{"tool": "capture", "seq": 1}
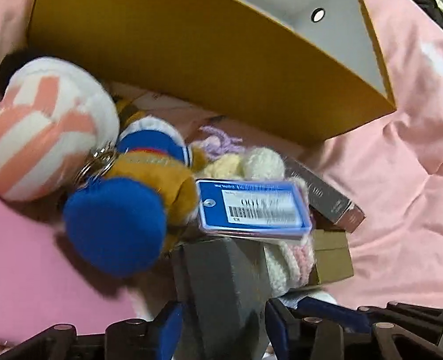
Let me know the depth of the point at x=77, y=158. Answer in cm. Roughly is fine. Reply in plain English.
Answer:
Roughly 14 centimeters from the viewpoint.
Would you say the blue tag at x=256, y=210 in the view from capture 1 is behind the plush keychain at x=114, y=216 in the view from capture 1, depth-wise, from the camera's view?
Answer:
Yes
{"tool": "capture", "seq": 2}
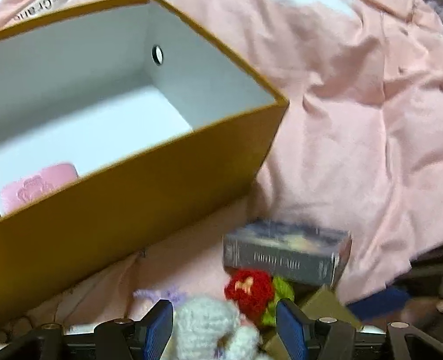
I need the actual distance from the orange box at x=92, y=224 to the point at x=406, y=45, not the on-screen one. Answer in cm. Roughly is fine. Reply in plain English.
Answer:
Somewhere around 36 centimeters.
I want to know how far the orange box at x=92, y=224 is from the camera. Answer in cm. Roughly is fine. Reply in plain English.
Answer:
Roughly 19 centimeters.
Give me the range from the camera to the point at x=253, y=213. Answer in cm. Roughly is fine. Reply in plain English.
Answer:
About 30 centimeters from the camera.
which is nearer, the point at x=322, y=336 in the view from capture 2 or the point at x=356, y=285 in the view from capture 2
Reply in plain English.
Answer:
The point at x=322, y=336 in the view from capture 2 is nearer.
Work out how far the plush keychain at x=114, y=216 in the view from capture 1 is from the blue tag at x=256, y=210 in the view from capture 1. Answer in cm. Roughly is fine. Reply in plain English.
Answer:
About 7 centimeters.
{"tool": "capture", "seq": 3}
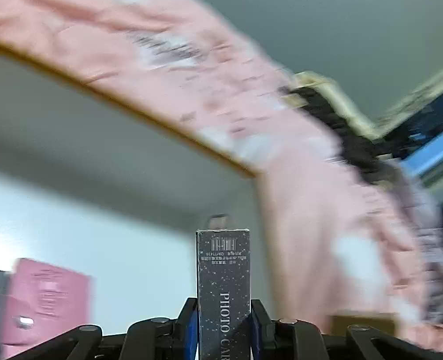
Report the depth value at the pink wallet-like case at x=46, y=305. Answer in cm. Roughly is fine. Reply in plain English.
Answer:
Roughly 22 centimeters from the viewpoint.
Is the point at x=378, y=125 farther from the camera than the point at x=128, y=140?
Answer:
Yes
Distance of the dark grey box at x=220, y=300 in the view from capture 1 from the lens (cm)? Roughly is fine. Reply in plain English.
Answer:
The depth is 13 centimeters.
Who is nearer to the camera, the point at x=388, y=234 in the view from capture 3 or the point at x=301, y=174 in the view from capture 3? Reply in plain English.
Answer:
Going with the point at x=301, y=174 in the view from capture 3.
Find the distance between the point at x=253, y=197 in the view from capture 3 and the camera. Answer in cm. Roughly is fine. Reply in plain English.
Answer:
Close to 35 centimeters.
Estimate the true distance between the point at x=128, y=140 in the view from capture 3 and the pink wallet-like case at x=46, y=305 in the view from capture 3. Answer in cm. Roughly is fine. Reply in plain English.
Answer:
My estimate is 16 centimeters.
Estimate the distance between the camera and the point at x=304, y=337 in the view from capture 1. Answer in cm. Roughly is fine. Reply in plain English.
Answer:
That's 10 centimeters.
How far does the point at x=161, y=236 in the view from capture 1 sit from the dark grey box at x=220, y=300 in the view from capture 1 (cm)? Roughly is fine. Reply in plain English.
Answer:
roughly 4 centimeters
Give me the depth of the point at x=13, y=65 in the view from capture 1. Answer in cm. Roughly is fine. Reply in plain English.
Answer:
Roughly 16 centimeters from the viewpoint.
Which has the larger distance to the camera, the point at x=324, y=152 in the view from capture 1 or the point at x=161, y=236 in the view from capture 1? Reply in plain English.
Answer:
That would be the point at x=324, y=152 in the view from capture 1.
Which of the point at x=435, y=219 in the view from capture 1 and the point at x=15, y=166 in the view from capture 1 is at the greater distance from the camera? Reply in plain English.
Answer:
The point at x=435, y=219 in the view from capture 1 lies farther out.
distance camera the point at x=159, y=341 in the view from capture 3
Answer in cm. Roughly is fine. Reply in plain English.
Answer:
I'd say 10 centimeters.
